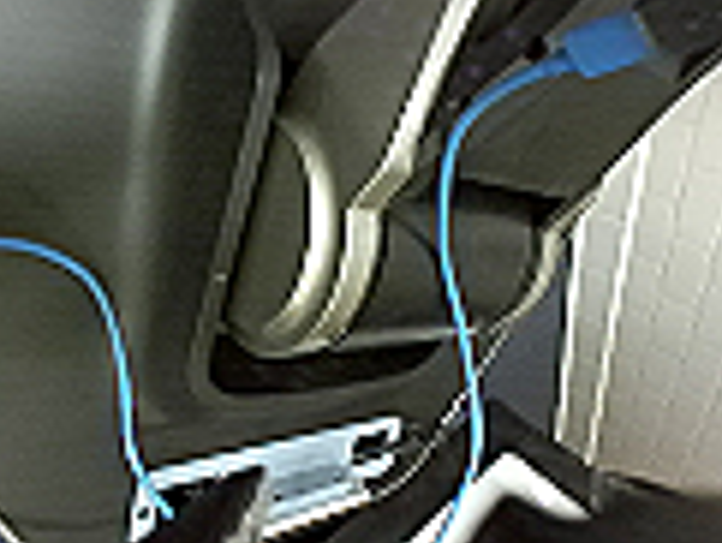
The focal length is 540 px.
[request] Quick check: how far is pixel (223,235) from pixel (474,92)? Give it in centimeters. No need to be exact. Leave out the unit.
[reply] 12
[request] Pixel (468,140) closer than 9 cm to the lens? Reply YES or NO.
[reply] NO
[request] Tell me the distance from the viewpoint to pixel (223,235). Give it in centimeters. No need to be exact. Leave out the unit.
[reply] 24
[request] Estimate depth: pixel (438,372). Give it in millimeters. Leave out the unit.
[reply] 454
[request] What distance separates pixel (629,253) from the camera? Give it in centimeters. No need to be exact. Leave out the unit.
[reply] 114
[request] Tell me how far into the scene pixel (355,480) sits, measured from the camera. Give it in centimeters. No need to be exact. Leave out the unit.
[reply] 38
